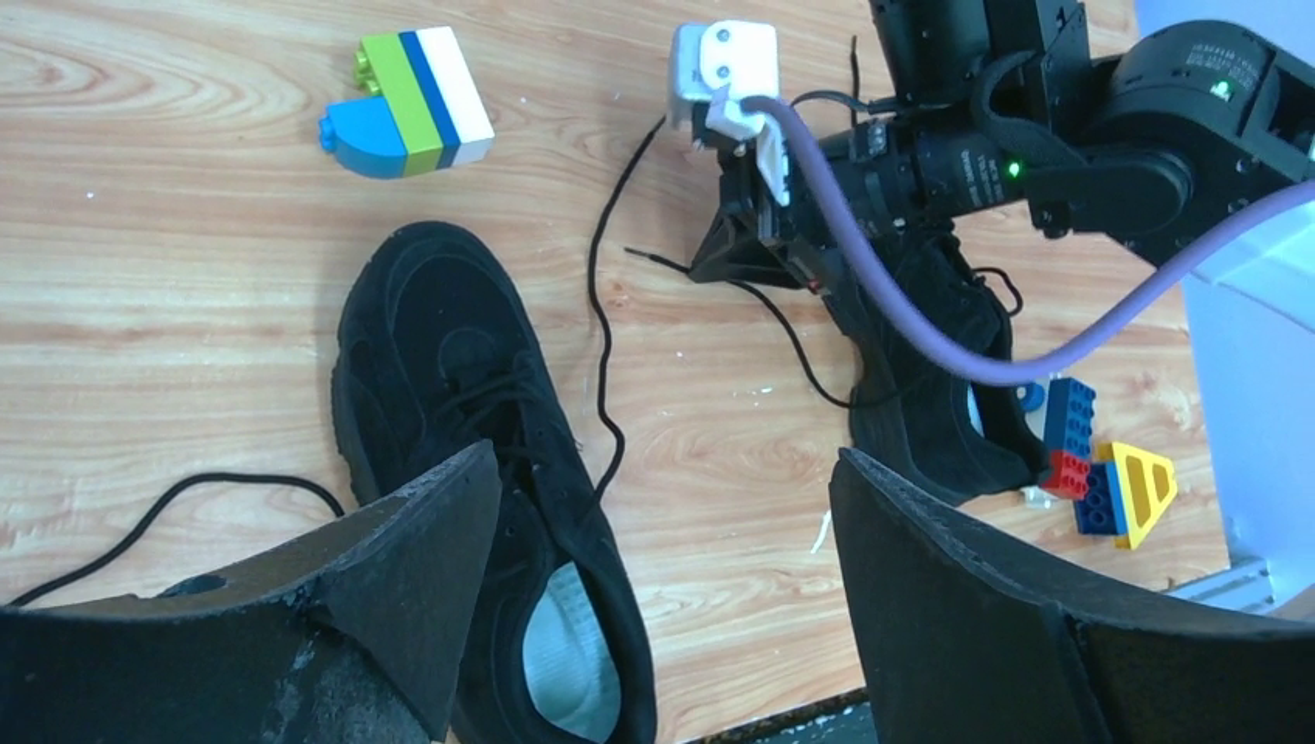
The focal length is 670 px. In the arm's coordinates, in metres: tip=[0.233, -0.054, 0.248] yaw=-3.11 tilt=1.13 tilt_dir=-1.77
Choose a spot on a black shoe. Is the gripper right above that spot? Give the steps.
Black shoe: pixel (960, 464)
Going straight down, the gripper lands at: (468, 481)
Gap right in the image ≈ 0.291 m
Gap up in the image ≈ 0.014 m
Image right, in the arm's axes = (cos(yaw), sin(yaw)) = (cos(-3.11), sin(-3.11)) = (-1.000, -0.032)
Image up, in the arm's axes = (-sin(yaw), cos(yaw)) = (0.032, -1.000)
Move = gap right × image right + gap up × image up = 0.291 × (-1.000, -0.032) + 0.014 × (0.032, -1.000) = (-0.291, -0.023) m
New position = tip + move = (0.233, -0.054) + (-0.291, -0.023) = (-0.058, -0.077) m
Distance to move = √((-0.291)² + (-0.023)²) = 0.292 m
Lined up (within 0.02 m)? 0.292 ≥ 0.02, so no
